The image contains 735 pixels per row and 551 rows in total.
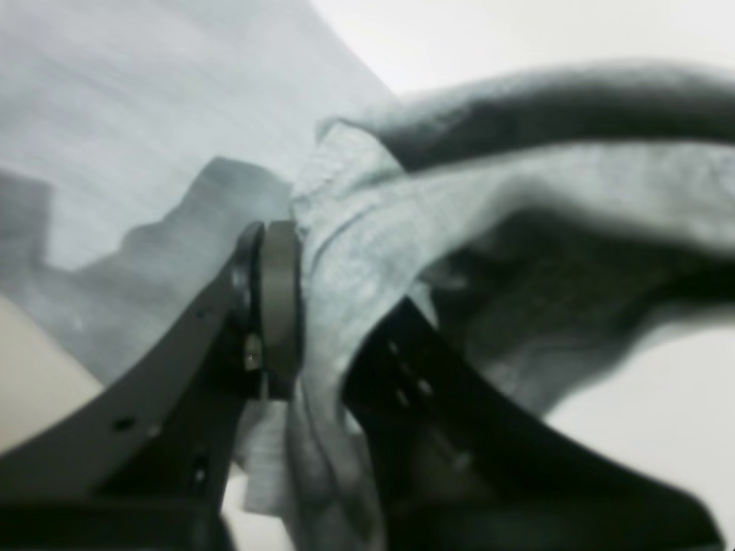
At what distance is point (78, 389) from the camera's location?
0.165 m

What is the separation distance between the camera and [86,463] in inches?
1.82

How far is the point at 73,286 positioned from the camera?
158 millimetres

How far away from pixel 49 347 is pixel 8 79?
0.102m

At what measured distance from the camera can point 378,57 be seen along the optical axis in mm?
181

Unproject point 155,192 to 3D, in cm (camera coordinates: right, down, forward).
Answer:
(-8.7, -3.4, 16.4)

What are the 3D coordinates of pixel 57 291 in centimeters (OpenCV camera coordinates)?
(-12.4, 0.6, 15.6)

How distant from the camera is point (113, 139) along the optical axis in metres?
0.155

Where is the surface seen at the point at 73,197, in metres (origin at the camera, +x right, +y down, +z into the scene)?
(-0.115, -0.031, 0.154)

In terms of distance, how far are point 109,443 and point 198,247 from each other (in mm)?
133

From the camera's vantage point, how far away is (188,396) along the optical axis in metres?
0.060

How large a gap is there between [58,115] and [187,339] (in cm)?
13.3

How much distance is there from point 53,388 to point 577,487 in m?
0.191

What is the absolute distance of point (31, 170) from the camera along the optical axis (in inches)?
5.79

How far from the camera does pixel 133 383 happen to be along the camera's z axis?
0.062 m

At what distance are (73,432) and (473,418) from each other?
5.4 cm

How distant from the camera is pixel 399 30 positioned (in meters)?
0.181
